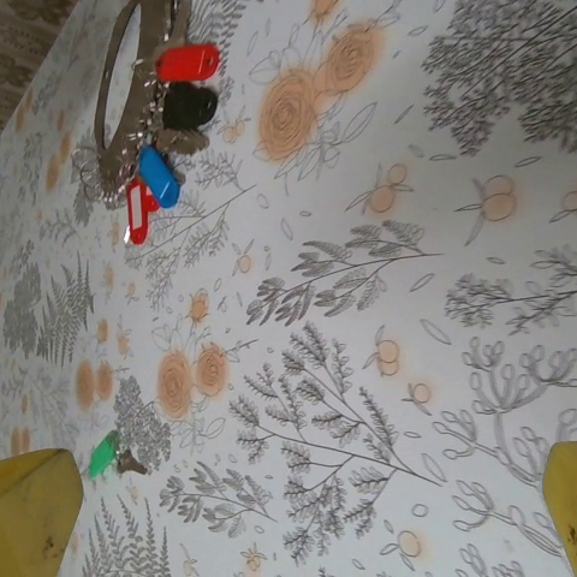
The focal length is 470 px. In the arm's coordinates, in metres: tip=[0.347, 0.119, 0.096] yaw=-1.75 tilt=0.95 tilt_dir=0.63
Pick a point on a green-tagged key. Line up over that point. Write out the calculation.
Green-tagged key: at (102, 454)
Where the gripper would land: (494, 423)
Gap right in the image ~ -0.296 m
Gap up in the image ~ -0.044 m
Image right, in the arm's axes = (cos(yaw), sin(yaw)) = (cos(-1.75), sin(-1.75)) = (-0.178, -0.984)
Image up, in the arm's axes = (-sin(yaw), cos(yaw)) = (0.984, -0.178)
Move = gap right * image right + gap up * image up = -0.296 * (-0.178, -0.984) + (-0.044) * (0.984, -0.178) = (0.009, 0.299) m
Goal = tip + move = (0.347, 0.119) + (0.009, 0.299) = (0.356, 0.418) m
Length of the move = sqrt(0.009**2 + 0.299**2) = 0.299 m
Already lined up (within 0.02 m)? 0.299 >= 0.02, so no
